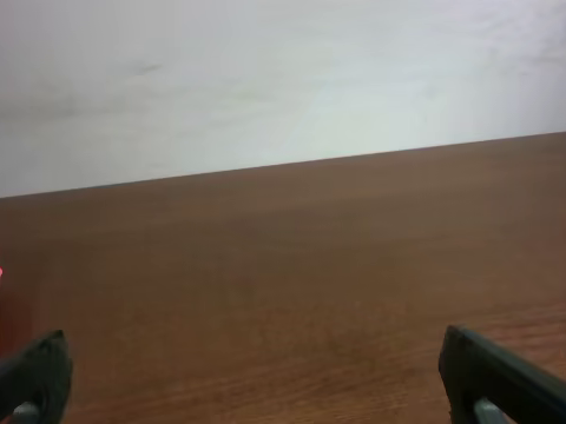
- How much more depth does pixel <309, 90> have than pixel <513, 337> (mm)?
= 280
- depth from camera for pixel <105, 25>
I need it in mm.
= 489
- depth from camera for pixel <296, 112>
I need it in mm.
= 608
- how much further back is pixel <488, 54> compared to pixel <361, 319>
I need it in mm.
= 303
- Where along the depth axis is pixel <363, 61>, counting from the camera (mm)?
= 595
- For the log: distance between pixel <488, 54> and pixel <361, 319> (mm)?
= 533
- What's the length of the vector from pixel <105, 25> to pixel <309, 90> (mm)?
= 301
